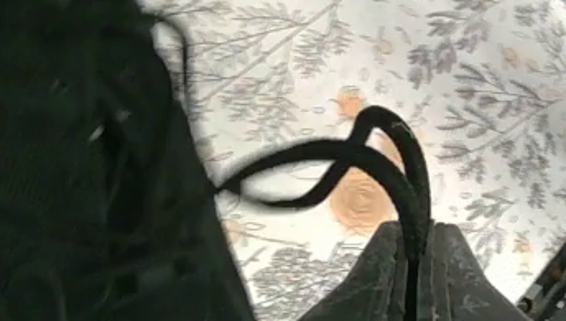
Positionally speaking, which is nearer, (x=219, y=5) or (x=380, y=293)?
(x=380, y=293)

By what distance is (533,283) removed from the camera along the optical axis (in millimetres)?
411

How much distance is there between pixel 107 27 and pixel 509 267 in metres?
0.268

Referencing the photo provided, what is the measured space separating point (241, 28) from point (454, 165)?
14.7 centimetres

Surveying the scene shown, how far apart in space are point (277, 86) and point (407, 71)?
0.284 ft

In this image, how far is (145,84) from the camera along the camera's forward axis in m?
0.264

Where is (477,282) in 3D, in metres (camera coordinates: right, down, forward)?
(0.029, 0.018, 0.102)

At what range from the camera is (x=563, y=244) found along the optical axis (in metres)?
0.429

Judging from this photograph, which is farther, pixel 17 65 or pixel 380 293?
pixel 17 65

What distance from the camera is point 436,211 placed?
0.401 meters

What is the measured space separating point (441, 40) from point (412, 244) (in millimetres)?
340

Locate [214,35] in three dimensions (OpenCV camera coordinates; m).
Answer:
(-0.034, -0.065, 0.384)

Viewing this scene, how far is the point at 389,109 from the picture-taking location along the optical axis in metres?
0.410

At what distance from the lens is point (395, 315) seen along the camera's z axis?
0.092 meters

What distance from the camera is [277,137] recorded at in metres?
0.379

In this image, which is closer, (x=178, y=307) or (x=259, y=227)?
(x=178, y=307)

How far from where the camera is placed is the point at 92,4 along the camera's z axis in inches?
10.22
